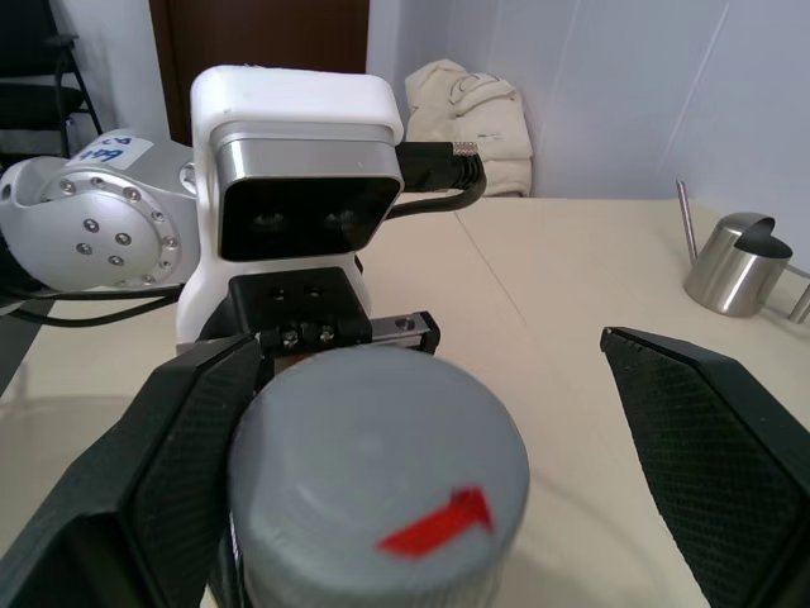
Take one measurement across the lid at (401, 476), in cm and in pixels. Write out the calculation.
True size ≈ 4.6 cm
Edge pixels: (229, 476), (529, 476)
Size in pixels = 529 − 229 = 300 px
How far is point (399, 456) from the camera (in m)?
0.073
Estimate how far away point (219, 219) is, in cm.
11.5
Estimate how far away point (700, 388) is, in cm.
7.2
